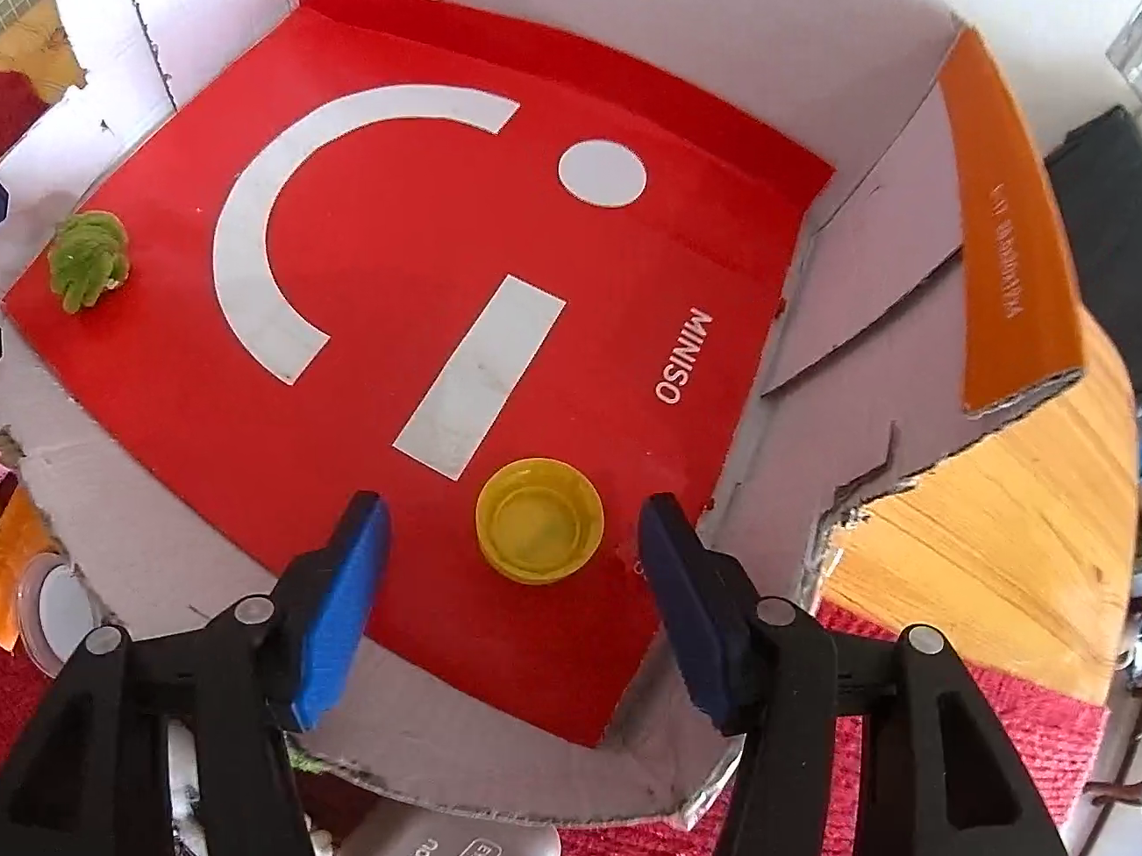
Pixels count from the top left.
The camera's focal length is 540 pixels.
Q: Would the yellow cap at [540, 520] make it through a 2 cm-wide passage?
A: no
